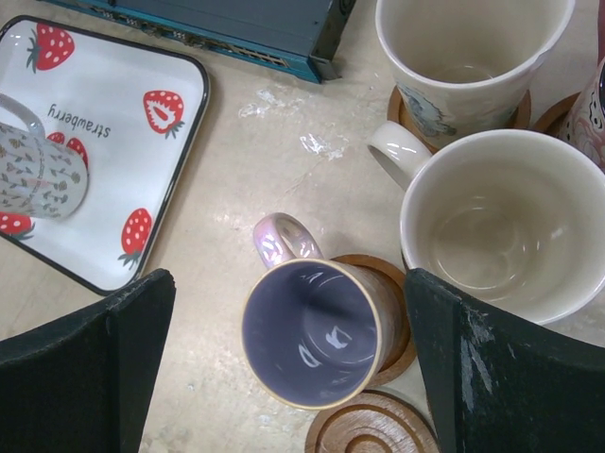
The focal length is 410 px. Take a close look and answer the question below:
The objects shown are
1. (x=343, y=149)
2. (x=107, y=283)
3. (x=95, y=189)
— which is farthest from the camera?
(x=95, y=189)

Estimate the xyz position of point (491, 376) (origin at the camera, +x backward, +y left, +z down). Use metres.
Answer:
(-0.086, -0.039, 0.031)

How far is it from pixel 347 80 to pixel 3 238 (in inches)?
18.14

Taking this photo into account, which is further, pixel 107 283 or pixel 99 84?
pixel 99 84

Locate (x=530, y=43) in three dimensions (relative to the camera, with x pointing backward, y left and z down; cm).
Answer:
(-24.4, -13.4, -10.7)

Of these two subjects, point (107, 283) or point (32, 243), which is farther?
point (32, 243)

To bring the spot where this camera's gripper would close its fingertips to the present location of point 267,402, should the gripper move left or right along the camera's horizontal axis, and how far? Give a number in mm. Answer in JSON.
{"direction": "left", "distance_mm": 26}

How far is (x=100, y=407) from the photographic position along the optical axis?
0.300 ft

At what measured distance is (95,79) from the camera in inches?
18.88

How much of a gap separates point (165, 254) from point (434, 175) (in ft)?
0.99

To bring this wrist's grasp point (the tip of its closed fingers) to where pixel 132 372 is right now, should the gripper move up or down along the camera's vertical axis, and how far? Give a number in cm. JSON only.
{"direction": "down", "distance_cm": 2.2}

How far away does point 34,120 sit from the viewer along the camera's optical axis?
45.1cm

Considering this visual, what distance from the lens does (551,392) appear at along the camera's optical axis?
0.07 m

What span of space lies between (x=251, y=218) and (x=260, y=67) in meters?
0.15

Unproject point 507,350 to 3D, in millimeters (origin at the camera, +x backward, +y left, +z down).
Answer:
(-79, -40, 24)

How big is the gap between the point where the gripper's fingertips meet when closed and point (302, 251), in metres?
0.14

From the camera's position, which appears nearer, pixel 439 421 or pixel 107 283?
pixel 439 421

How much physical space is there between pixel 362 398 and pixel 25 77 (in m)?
0.56

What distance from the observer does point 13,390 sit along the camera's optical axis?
0.06 metres

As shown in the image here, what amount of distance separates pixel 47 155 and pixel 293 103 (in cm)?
25.8

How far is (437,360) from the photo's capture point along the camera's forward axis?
11.8 centimetres

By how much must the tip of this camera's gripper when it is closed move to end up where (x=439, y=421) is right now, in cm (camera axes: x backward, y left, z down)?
(3.2, -4.4, 3.8)

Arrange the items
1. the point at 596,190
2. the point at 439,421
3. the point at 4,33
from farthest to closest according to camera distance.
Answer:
the point at 4,33 → the point at 596,190 → the point at 439,421

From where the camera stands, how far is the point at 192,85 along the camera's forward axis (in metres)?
0.43

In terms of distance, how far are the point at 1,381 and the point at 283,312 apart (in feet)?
0.80

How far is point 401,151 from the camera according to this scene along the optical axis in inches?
8.80

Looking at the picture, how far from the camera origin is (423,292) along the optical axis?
0.13 metres
